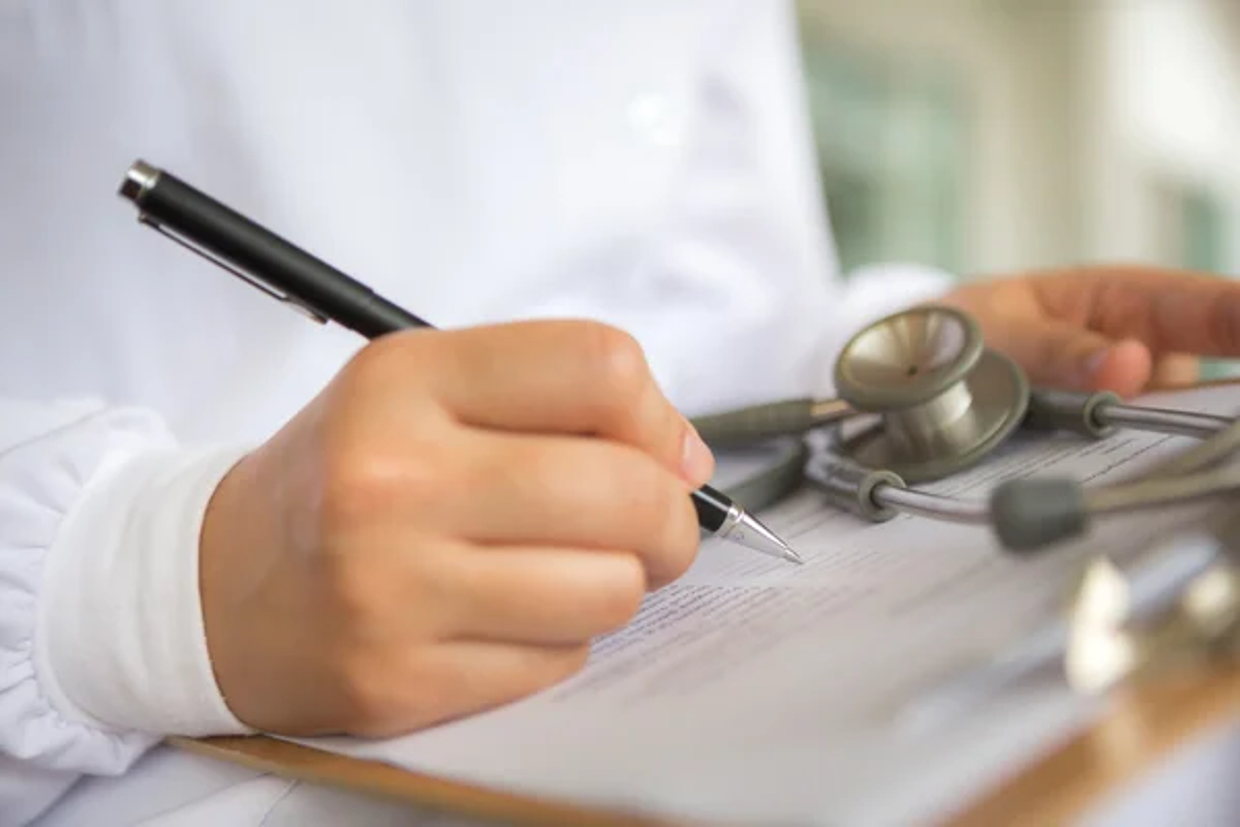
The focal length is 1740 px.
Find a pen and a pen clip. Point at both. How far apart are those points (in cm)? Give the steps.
Pen: at (337, 302), depth ~ 31.6 cm
Pen clip: at (234, 269), depth ~ 32.4 cm
Gap in the image plane ~ 2.2 cm
Depth gap = 32.4 - 31.6 = 0.8 cm
Total distance = sqrt(gap in the image plane**2 + depth gap**2) = sqrt(2.2**2 + 0.8**2) = 2.3 cm
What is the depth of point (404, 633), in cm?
27.3
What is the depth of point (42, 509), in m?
0.316
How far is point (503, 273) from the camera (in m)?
0.437
